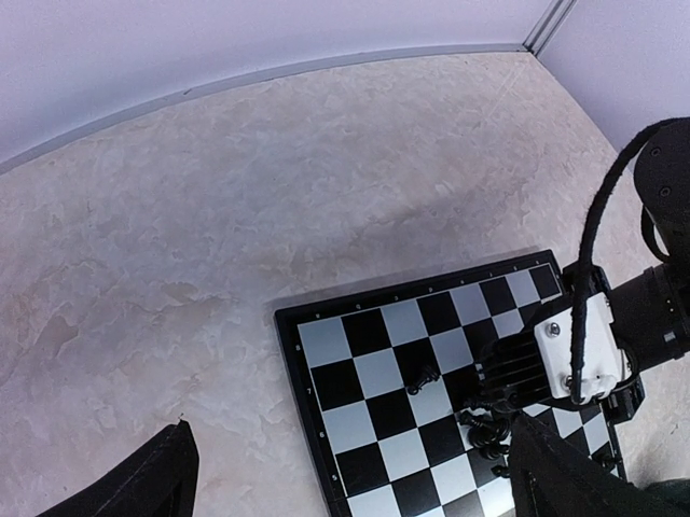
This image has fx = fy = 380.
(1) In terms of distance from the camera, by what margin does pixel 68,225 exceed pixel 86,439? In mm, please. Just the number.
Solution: 61
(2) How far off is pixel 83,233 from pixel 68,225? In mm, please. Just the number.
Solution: 20
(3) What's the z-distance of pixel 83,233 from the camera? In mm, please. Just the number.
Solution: 274
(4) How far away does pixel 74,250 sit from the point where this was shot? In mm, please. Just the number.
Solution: 266
